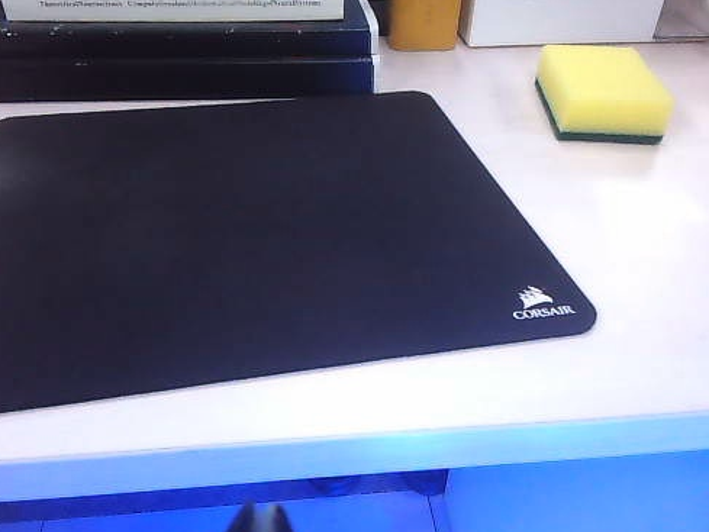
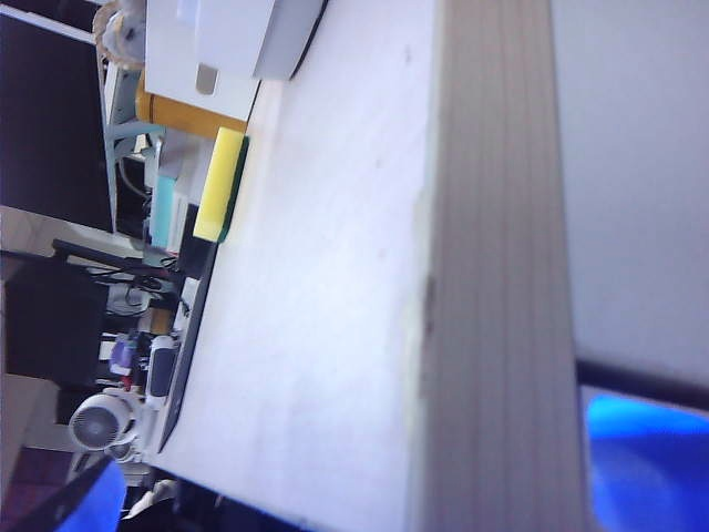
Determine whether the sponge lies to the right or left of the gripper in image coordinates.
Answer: left
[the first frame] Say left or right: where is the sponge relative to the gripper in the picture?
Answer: right
